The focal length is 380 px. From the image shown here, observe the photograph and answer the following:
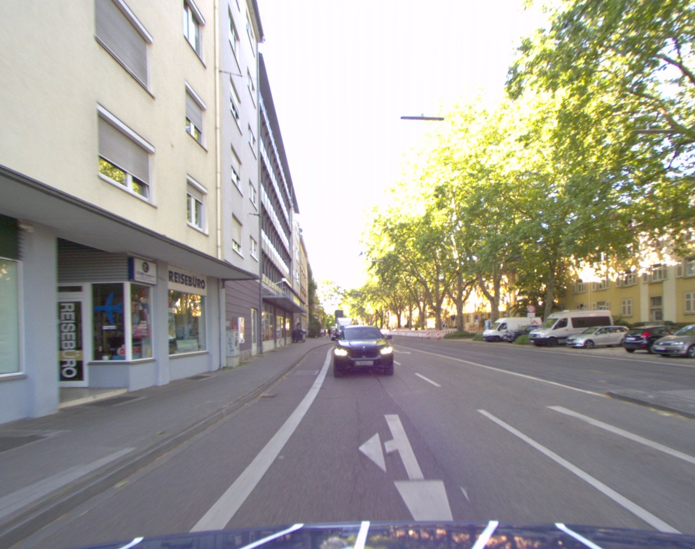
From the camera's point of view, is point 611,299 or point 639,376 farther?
point 611,299

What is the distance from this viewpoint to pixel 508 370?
493 inches

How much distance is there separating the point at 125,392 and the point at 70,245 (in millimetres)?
3273

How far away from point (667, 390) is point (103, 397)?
1288cm

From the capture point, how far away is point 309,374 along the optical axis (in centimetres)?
1409

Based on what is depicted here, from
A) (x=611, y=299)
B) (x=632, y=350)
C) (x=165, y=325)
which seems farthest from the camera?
(x=611, y=299)

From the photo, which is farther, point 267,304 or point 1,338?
point 267,304

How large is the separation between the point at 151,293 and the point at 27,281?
11.0ft

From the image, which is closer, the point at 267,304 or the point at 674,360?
the point at 674,360

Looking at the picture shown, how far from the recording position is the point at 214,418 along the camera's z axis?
6.73 meters

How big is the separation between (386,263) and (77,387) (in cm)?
4260

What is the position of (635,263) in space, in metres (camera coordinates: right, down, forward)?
(27.61, -0.95, 35.39)

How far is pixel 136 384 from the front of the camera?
8801 mm

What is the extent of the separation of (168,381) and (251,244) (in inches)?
425

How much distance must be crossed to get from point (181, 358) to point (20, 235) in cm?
546

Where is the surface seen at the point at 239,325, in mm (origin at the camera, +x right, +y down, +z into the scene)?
(-4183, 2057, 14851)

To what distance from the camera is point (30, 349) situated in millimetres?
6163

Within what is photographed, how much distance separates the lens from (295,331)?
131ft

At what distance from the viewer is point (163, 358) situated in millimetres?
9638

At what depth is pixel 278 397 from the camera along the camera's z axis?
9471 millimetres

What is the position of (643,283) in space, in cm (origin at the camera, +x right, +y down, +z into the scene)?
(2755, 88, 3406)

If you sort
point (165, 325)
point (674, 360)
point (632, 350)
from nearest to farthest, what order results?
point (165, 325) → point (674, 360) → point (632, 350)

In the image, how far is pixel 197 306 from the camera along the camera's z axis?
40.1 feet
